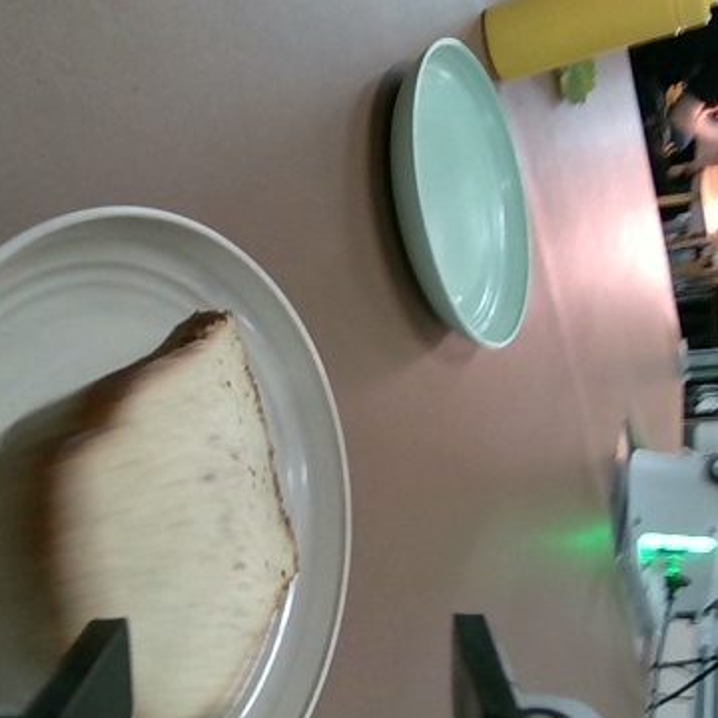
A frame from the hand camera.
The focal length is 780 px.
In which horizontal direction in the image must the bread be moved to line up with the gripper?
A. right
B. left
A

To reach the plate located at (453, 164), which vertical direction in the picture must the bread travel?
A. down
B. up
B

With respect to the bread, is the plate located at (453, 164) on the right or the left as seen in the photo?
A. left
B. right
B

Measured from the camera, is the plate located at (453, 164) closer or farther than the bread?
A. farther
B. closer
A

